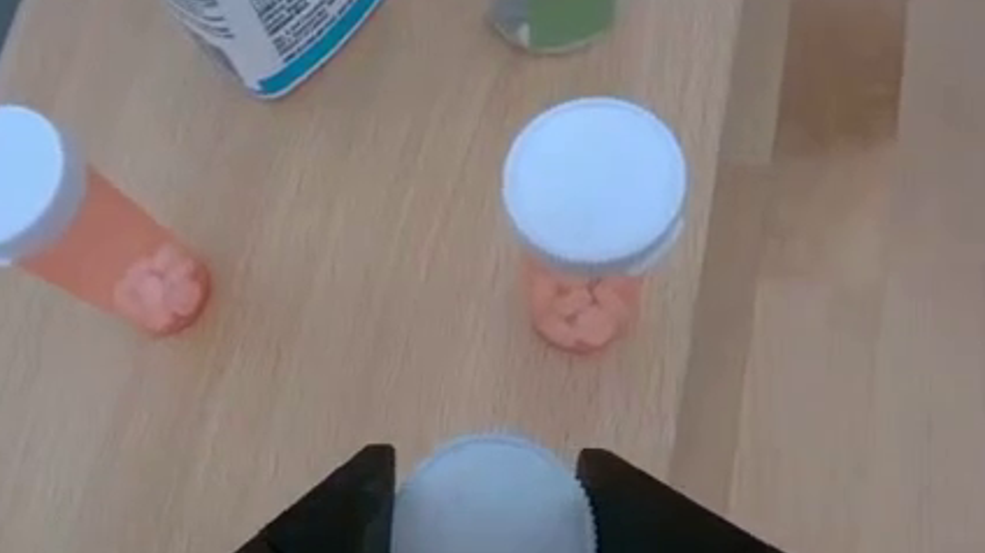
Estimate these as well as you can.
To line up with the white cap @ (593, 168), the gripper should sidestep right.
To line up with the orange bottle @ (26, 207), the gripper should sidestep left.
